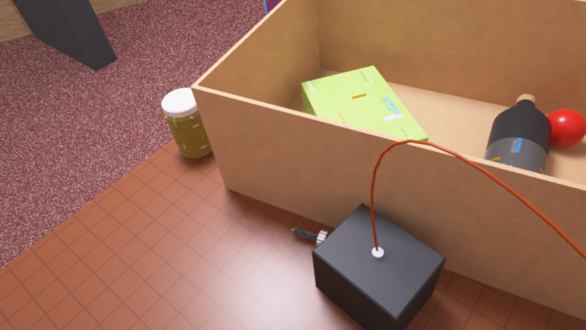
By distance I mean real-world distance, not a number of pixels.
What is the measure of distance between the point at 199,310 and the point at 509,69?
67.3 centimetres

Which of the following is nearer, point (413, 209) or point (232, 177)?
point (413, 209)

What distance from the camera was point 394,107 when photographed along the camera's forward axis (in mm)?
704

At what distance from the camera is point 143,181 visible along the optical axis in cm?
72.6

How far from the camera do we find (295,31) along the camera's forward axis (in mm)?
751

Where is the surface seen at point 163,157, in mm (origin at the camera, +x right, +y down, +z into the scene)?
(-256, -15, 764)

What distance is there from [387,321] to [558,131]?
1.508 ft

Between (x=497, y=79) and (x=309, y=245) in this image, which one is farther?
(x=497, y=79)

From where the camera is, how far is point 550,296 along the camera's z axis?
1.605ft

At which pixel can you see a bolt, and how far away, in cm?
(310, 235), 59.0 cm

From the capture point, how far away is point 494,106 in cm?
76.9

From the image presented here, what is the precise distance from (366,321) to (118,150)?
1702mm

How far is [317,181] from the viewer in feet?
1.801

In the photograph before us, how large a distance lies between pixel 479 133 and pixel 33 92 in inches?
97.94

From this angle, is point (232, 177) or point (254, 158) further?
point (232, 177)

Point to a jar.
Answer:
(186,123)

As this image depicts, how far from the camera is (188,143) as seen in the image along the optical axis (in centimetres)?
71.6

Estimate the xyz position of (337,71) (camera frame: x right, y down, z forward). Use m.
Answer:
(0.102, -0.217, 0.898)

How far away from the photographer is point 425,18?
0.719m
